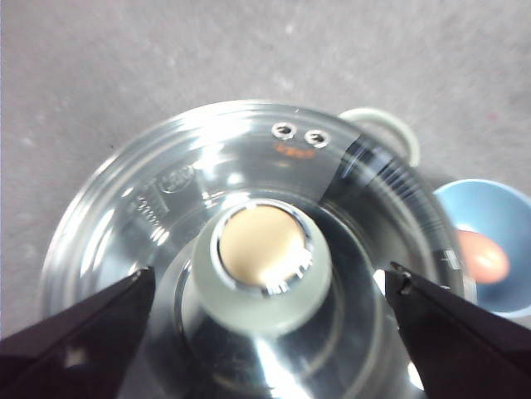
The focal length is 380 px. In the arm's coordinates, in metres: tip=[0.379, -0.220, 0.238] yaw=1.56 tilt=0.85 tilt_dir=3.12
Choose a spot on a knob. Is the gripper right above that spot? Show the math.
Knob: at (261, 262)
Going straight down, the gripper lands at: (271, 299)
Offset right in the image ≈ -0.004 m
Offset up in the image ≈ 0.015 m
Image right, in the arm's axes = (cos(yaw), sin(yaw)) = (cos(1.56), sin(1.56)) = (0.011, 1.000)
Image up, in the arm's axes = (-sin(yaw), cos(yaw)) = (-1.000, 0.011)
Move = offset right × image right + offset up × image up = -0.004 × (0.011, 1.000) + 0.015 × (-1.000, 0.011) = (-0.015, -0.004) m
Goal = tip + move = (0.379, -0.220) + (-0.015, -0.004) = (0.364, -0.224) m
Distance to move = √((-0.015)² + (-0.004)²) = 0.016 m
Lined up (within 0.02 m)? 0.016 < 0.02, so yes
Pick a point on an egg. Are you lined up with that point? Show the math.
Egg: at (484, 257)
Going straight down, the gripper lands at: (271, 299)
Offset right in the image ≈ 0.183 m
Offset up in the image ≈ 0.071 m
Image right, in the arm's axes = (cos(yaw), sin(yaw)) = (cos(1.56), sin(1.56)) = (0.011, 1.000)
Image up, in the arm's axes = (-sin(yaw), cos(yaw)) = (-1.000, 0.011)
Move = offset right × image right + offset up × image up = 0.183 × (0.011, 1.000) + 0.071 × (-1.000, 0.011) = (-0.069, 0.184) m
Goal = tip + move = (0.379, -0.220) + (-0.069, 0.184) = (0.310, -0.036) m
Distance to move = √((-0.069)² + 0.184²) = 0.197 m
Lined up (within 0.02 m)? 0.197 ≥ 0.02, so no
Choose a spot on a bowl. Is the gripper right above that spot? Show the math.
Bowl: at (506, 208)
Going straight down, the gripper lands at: (271, 299)
Offset right in the image ≈ 0.212 m
Offset up in the image ≈ 0.113 m
Image right, in the arm's axes = (cos(yaw), sin(yaw)) = (cos(1.56), sin(1.56)) = (0.011, 1.000)
Image up, in the arm's axes = (-sin(yaw), cos(yaw)) = (-1.000, 0.011)
Move = offset right × image right + offset up × image up = 0.212 × (0.011, 1.000) + 0.113 × (-1.000, 0.011) = (-0.111, 0.213) m
Goal = tip + move = (0.379, -0.220) + (-0.111, 0.213) = (0.268, -0.007) m
Distance to move = √((-0.111)² + 0.213²) = 0.240 m
Lined up (within 0.02 m)? 0.240 ≥ 0.02, so no
